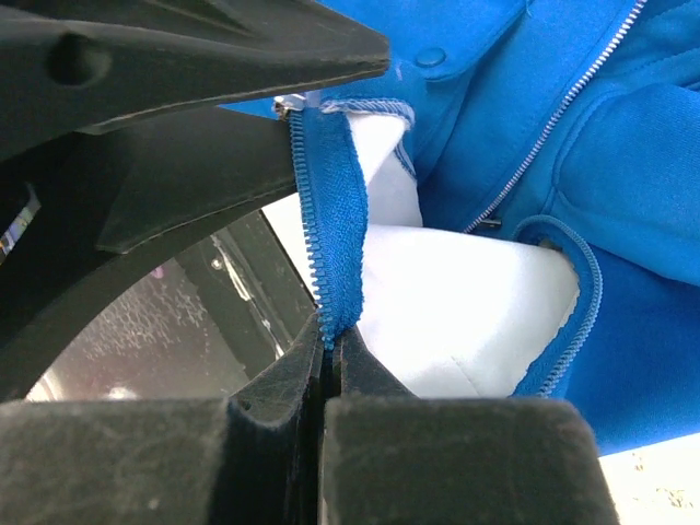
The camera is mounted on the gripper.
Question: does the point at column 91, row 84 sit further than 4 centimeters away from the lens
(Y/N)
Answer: Y.

